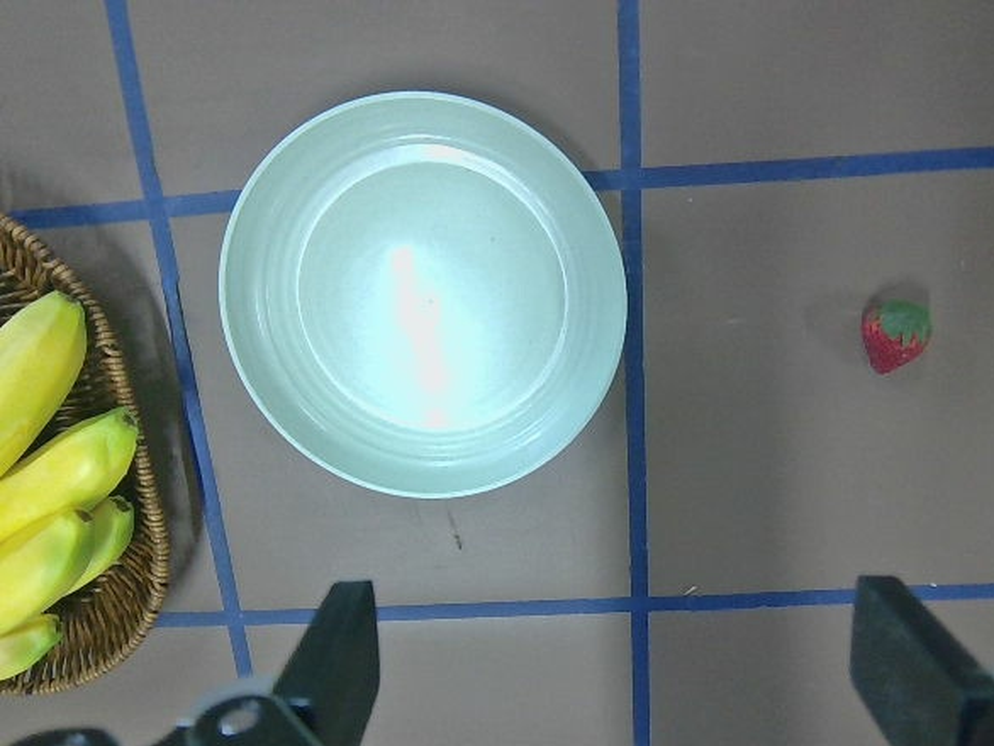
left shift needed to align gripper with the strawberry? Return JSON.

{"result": false}

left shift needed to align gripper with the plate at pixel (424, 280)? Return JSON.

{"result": true}

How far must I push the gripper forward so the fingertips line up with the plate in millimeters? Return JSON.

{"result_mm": 249}

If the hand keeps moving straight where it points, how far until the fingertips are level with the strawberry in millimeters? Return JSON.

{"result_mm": 235}

